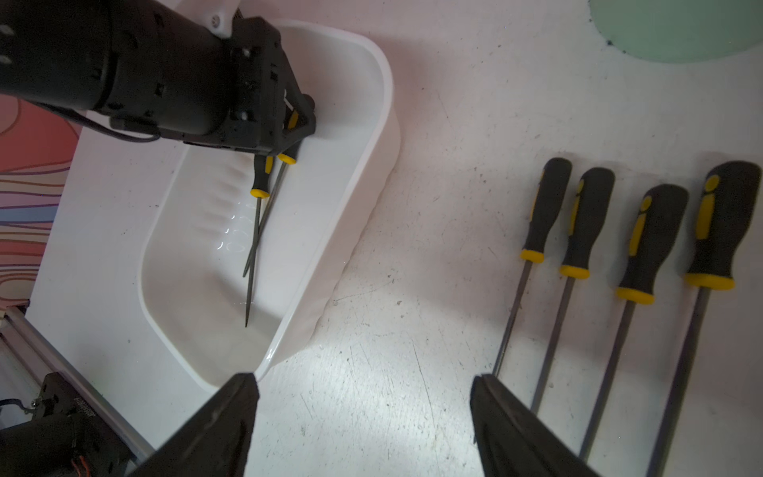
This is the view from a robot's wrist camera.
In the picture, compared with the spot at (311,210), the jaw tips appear lower.
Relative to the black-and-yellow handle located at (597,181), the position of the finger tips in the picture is lower.
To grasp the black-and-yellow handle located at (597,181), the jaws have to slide right.
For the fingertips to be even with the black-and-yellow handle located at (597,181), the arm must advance 93 millimetres.
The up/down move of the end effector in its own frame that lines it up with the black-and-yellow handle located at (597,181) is 46 millimetres up.
